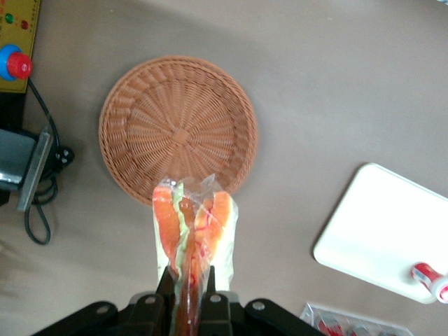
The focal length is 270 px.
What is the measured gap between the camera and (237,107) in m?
0.513

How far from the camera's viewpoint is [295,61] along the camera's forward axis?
538 mm

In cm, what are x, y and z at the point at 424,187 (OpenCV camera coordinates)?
(46.2, 3.6, 62.7)

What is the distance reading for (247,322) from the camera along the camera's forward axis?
10.6 cm

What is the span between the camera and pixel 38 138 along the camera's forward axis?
1.615 ft

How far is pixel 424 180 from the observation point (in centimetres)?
62.4

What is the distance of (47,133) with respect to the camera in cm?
45.6

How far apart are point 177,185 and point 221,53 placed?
0.413 meters

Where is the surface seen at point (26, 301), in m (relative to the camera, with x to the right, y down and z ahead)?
(-0.453, 0.296, 0.616)

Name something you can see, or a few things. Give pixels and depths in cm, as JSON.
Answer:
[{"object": "round reddish-brown wicker basket", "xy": [178, 126], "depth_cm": 53.2}, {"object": "small red-capped cup", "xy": [430, 279], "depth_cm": 63.8}, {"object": "sandwich", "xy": [194, 227], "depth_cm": 15.8}, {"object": "cream tray", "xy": [385, 232], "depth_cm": 64.5}]

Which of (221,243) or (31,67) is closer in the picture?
(221,243)

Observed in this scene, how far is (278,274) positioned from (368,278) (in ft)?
0.757

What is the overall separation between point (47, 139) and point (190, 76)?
0.269 metres

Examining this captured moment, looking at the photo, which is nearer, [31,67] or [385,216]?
[31,67]

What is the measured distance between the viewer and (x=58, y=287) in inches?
24.16

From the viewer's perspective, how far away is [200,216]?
0.536 feet

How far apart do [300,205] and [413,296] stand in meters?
0.406
